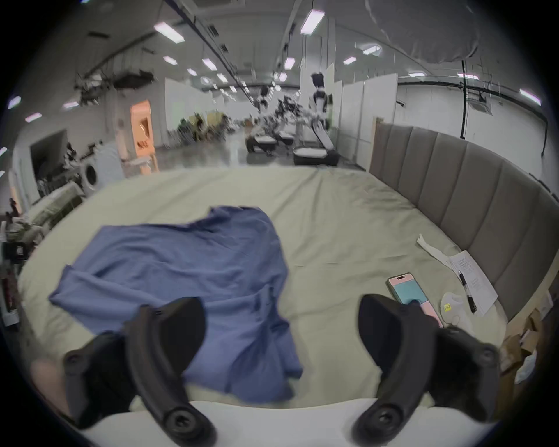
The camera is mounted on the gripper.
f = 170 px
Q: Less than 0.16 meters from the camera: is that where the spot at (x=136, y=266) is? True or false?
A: False.
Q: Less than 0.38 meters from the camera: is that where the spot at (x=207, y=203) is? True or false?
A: False.
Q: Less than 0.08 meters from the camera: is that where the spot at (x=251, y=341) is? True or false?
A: False.
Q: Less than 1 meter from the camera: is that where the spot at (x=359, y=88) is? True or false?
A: False.
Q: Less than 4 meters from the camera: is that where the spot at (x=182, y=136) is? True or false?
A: False.
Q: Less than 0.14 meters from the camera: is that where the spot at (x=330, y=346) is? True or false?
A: False.
